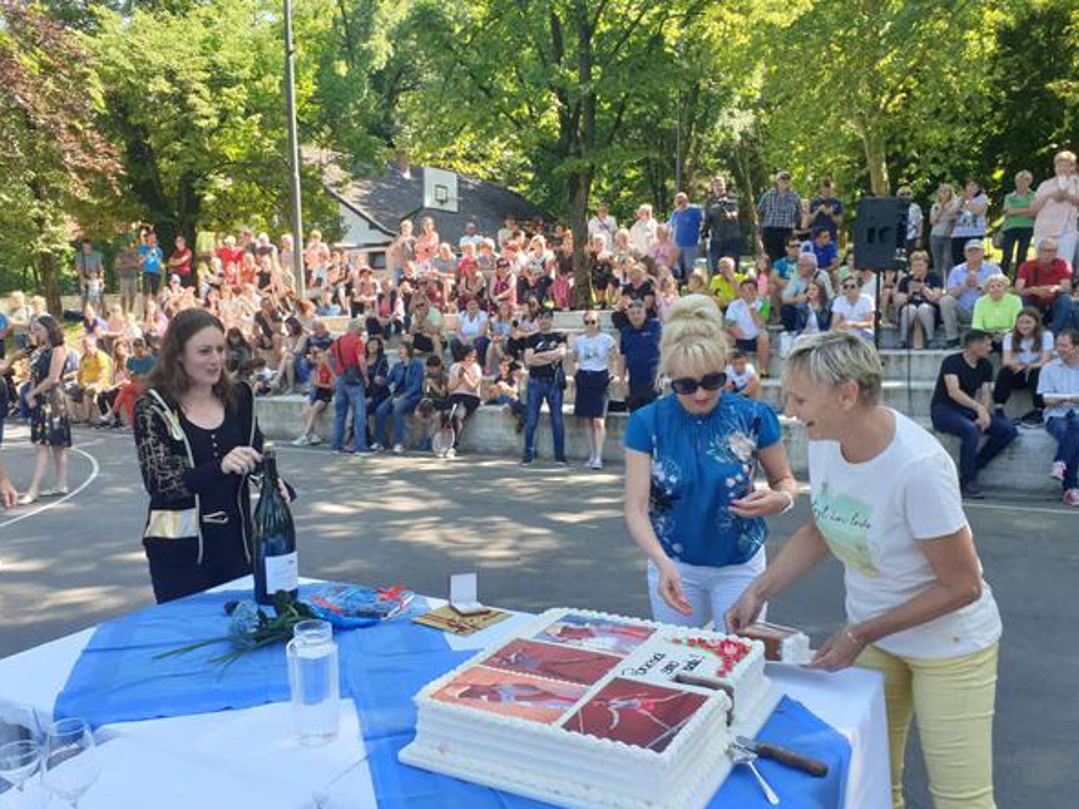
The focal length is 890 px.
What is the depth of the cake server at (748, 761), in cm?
175.1
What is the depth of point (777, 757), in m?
1.76
